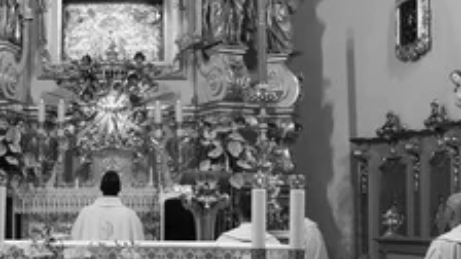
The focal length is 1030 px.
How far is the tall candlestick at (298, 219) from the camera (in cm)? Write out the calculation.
Opposite edges: (298, 187), (297, 249)
Real span ≈ 37.9 cm
Apparent span = √((298 - 297)² + (249 - 187)²) = 62 px
Distance from the camera = focal length · real span / apparent span = 1030 · 37.9 / 62 = 629.6 cm
